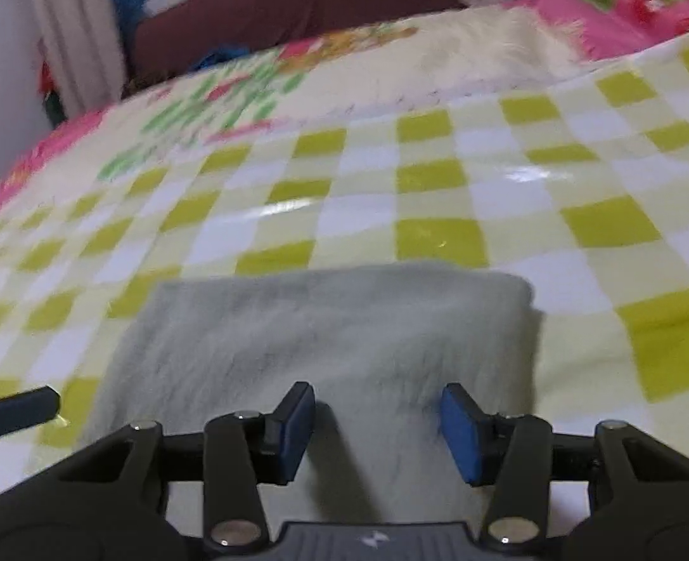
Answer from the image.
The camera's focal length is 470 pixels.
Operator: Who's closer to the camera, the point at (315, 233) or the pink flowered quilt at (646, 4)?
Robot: The point at (315, 233)
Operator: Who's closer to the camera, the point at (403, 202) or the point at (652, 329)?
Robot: The point at (652, 329)
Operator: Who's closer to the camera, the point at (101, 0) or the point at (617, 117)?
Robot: The point at (617, 117)
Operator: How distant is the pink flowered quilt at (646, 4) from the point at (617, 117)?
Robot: 28.1 centimetres
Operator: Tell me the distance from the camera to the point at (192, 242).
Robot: 38.0 centimetres
